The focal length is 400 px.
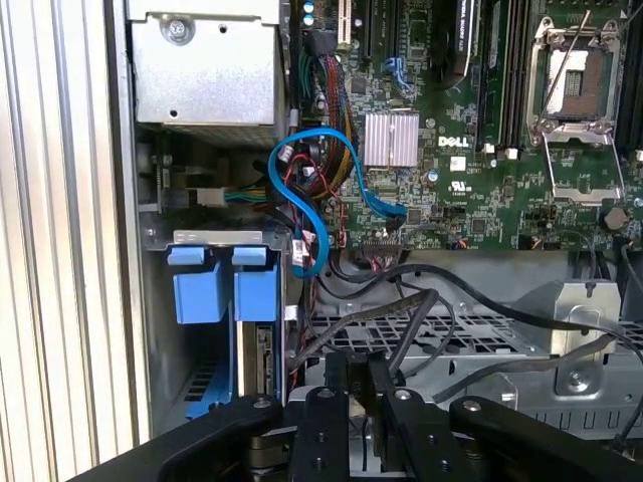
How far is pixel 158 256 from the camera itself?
8.44 inches

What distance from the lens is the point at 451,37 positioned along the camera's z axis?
0.258 meters

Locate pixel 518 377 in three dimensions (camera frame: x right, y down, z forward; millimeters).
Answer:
(141, 93, 280)

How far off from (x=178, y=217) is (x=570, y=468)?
208mm

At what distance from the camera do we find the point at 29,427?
1.187 feet

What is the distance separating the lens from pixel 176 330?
0.252 m

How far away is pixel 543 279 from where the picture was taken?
0.372m

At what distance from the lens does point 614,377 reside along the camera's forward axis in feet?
0.946

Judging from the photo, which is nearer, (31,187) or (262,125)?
(262,125)

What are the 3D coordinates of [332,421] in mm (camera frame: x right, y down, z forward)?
(3, 43, 97)

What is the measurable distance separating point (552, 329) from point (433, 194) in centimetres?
13.7

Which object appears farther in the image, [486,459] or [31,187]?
[31,187]

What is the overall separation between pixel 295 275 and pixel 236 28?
154 mm

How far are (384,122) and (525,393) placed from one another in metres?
0.229

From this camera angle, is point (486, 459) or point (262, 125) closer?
point (486, 459)

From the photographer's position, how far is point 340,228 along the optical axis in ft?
1.102

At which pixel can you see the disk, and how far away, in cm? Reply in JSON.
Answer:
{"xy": [264, 363], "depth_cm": 21.5}

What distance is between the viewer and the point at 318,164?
0.292m
